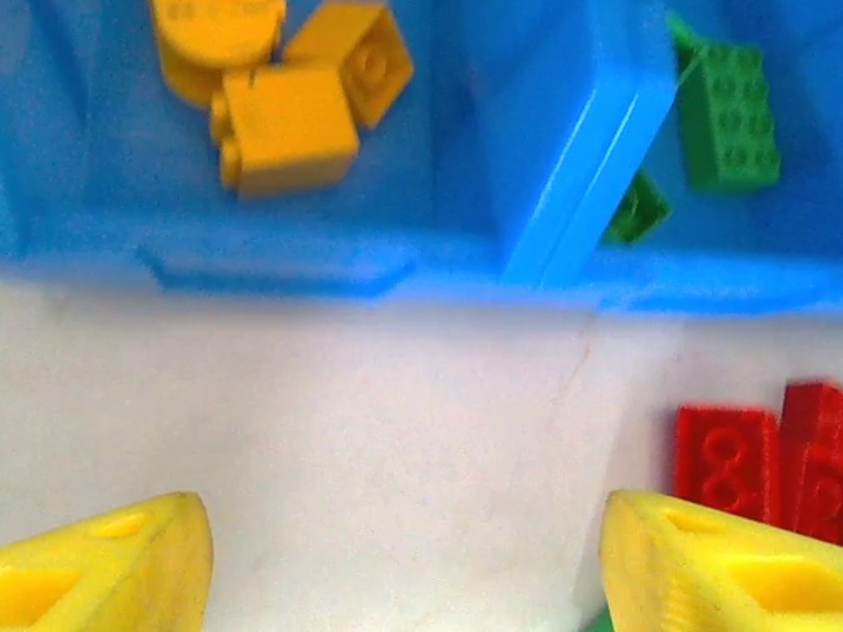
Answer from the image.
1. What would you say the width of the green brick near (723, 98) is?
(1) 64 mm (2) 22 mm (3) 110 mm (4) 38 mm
4
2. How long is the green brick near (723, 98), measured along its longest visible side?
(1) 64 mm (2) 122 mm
1
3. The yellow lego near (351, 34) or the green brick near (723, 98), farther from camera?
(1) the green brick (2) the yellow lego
1
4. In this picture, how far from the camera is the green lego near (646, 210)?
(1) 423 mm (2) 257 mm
2
